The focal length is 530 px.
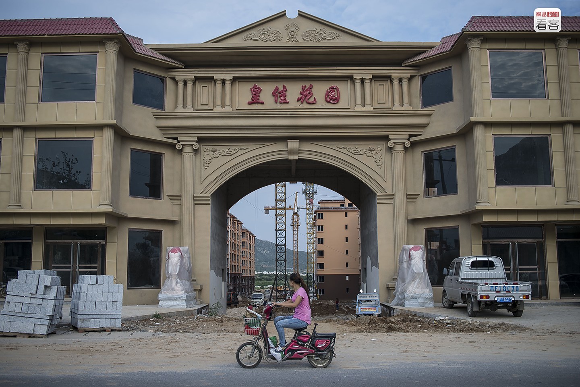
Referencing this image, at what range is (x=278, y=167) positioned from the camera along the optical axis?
25.7 meters

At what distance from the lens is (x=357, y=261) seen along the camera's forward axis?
227ft

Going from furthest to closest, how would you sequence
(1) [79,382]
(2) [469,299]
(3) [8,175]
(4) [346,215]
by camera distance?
(4) [346,215] > (3) [8,175] > (2) [469,299] > (1) [79,382]

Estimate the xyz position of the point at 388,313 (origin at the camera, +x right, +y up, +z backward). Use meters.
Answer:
(3.48, -4.24, -18.73)

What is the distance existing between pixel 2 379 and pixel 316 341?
4.32m

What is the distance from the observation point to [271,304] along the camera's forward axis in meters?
7.82

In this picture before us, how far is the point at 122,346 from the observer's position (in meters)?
10.1

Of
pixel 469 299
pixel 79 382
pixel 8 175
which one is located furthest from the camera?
pixel 8 175

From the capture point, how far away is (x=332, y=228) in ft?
236

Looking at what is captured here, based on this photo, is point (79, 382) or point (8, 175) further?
point (8, 175)

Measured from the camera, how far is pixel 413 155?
21188mm

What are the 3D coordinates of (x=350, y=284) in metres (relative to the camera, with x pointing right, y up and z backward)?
(7.70, -11.56, -67.75)

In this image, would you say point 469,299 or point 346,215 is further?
point 346,215

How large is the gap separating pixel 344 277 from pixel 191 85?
167 ft

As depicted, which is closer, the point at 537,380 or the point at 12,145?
the point at 537,380

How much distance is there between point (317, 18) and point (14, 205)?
1316 cm

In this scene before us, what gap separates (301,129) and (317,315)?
31.2 feet

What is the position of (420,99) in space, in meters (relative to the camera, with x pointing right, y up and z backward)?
(5.22, 3.75, -21.22)

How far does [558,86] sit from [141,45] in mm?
15707

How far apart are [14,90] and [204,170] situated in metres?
7.35

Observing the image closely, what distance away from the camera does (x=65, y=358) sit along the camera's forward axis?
880 cm

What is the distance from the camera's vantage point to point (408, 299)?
1786cm

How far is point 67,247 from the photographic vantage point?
19.4 meters
